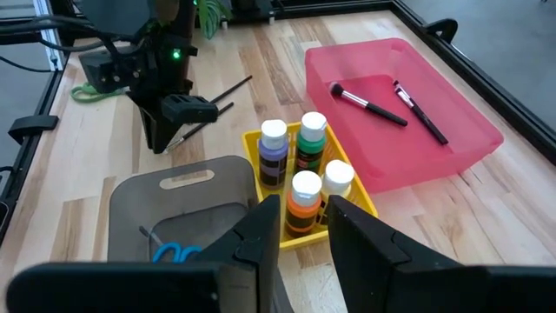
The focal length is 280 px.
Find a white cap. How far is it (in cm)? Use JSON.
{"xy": [306, 183], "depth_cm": 25.7}
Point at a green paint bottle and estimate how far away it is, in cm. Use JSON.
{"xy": [311, 137], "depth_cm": 31.3}
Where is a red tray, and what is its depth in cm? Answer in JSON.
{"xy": [398, 157], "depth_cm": 41.2}
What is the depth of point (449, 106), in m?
0.418
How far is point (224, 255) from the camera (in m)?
0.062
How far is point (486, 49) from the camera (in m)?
2.330
